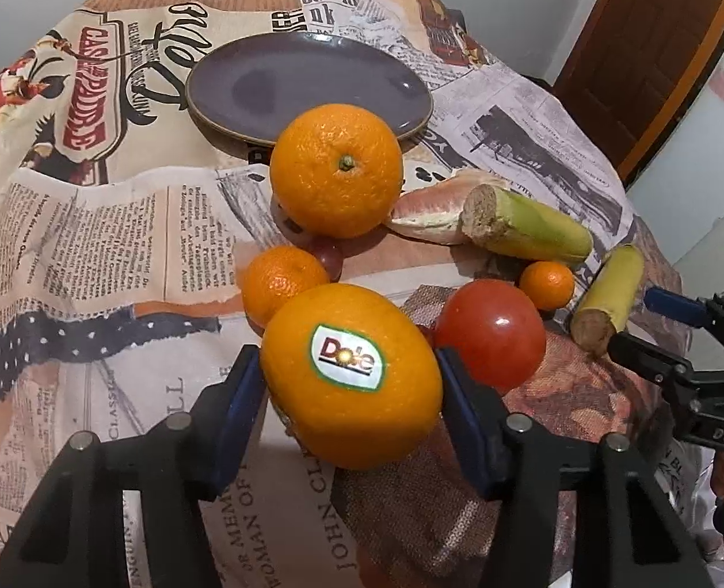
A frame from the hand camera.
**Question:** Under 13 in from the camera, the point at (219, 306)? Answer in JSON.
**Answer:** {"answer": true}

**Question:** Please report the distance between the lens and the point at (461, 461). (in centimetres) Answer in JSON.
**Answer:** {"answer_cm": 8.2}

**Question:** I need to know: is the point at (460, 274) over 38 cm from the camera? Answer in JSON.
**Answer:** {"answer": false}

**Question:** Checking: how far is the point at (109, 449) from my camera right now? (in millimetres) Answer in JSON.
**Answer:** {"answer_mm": 62}

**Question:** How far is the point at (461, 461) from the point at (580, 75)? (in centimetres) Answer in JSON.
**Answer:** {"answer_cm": 234.5}

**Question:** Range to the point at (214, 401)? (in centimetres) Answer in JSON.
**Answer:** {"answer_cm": 8.2}

